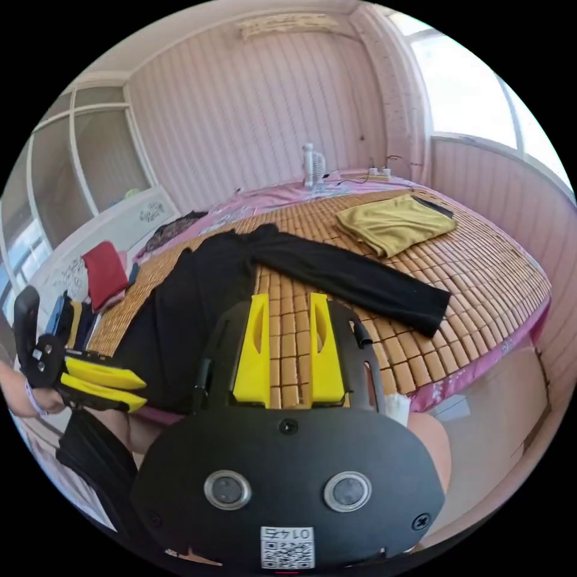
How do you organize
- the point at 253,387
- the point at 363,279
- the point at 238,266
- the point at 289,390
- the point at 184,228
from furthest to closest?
the point at 184,228 → the point at 238,266 → the point at 363,279 → the point at 289,390 → the point at 253,387

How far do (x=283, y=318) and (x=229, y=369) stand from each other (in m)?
0.24

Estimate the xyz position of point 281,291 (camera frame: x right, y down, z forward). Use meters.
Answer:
(-0.016, -0.005, 0.352)

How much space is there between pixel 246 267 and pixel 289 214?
403 mm

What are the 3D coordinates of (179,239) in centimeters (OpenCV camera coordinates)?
(-76.0, -37.1, 98.7)

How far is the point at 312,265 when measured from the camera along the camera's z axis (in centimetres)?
38.3

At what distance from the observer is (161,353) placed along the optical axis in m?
0.29

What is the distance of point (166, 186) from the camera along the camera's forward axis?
1.48 m

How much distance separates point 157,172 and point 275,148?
1441 mm

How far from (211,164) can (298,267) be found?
1926 millimetres

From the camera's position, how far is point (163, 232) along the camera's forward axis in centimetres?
114.3

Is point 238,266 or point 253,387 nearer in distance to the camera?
point 253,387

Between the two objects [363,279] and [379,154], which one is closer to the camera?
[363,279]

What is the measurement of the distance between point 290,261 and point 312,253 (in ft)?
0.21

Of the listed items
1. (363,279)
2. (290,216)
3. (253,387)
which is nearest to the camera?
(253,387)

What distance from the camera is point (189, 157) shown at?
1308 millimetres

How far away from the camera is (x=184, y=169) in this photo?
139.8cm

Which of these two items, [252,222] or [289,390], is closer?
[289,390]

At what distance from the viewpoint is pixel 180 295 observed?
1.390 feet

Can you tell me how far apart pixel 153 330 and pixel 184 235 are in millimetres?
907

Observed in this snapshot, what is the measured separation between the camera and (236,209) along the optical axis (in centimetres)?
108.7

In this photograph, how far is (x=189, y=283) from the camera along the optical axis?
45.9 cm

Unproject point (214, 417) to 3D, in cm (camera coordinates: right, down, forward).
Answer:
(-2.5, 4.2, 4.4)
